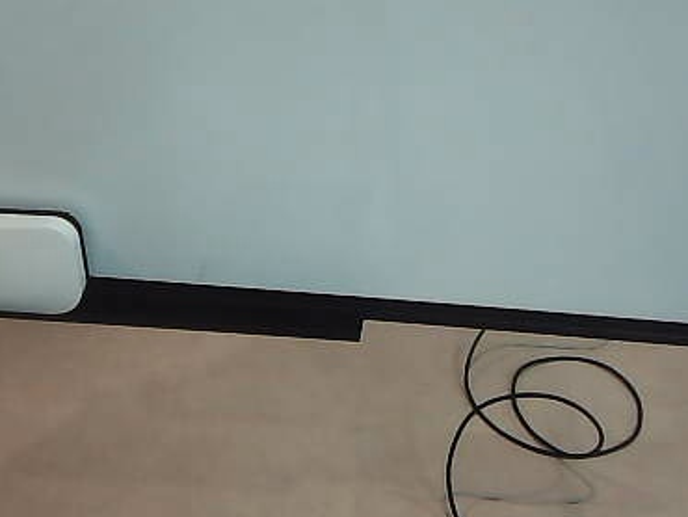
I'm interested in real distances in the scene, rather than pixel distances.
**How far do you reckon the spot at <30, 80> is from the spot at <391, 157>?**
0.2 m

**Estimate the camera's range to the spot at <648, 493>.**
1.3 m

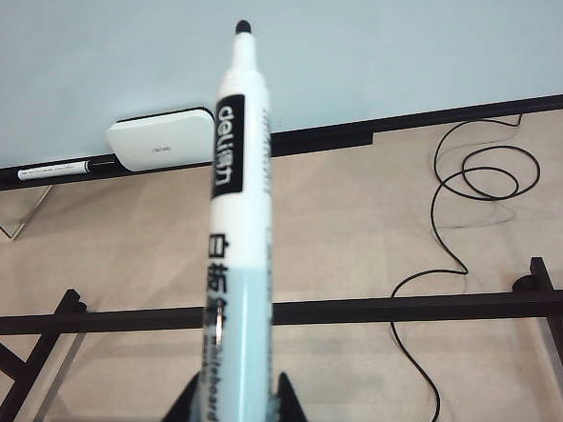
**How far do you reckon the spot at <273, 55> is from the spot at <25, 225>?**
1.7 m

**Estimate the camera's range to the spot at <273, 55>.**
0.4 m

